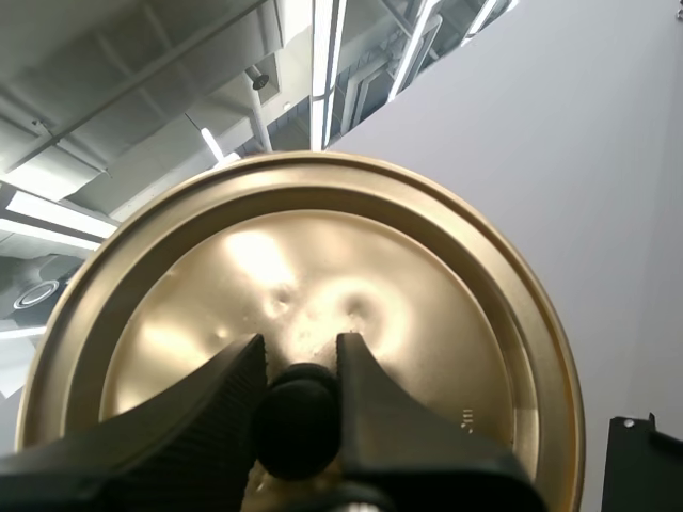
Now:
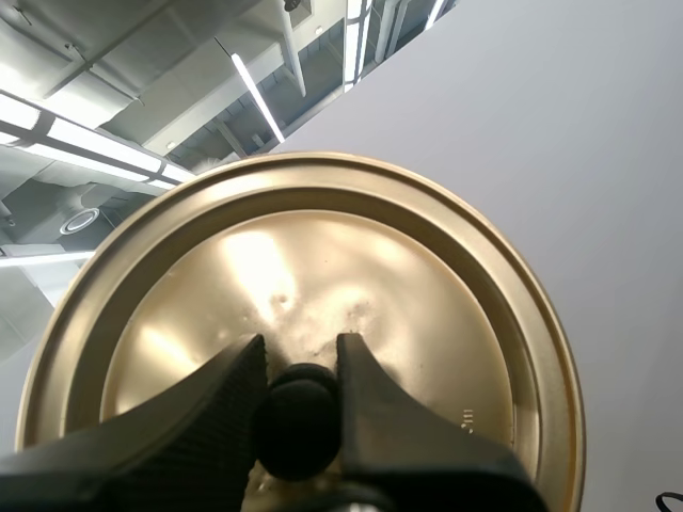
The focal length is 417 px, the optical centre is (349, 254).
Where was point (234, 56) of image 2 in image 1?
[203, 130]
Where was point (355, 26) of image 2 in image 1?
[321, 102]
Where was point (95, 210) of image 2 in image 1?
[54, 283]
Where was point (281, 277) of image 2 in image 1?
moved
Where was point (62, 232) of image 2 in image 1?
[16, 306]
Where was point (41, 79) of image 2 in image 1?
[4, 154]
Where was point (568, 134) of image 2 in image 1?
[517, 203]
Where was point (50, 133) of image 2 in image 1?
[10, 206]
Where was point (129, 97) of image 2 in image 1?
[96, 170]
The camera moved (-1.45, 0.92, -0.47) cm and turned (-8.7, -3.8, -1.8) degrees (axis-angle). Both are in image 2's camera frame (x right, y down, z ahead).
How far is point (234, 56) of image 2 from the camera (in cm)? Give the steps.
In image 1: (203, 130)
Lens distortion: small
With the camera's turn undone = (203, 130) rotated by (8.7, 3.8, 1.8) degrees = (231, 56)
Shift in x = 231 − 234 = -3 px, too small to triangulate
Estimated depth ≈ 271.4 cm
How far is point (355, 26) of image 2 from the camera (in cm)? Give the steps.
In image 1: (321, 102)
Lens distortion: small
With the camera's turn undone = (321, 102) rotated by (8.7, 3.8, 1.8) degrees = (354, 25)
Shift in x = 354 − 355 = -1 px, too small to triangulate
Estimated depth ≈ 292.7 cm
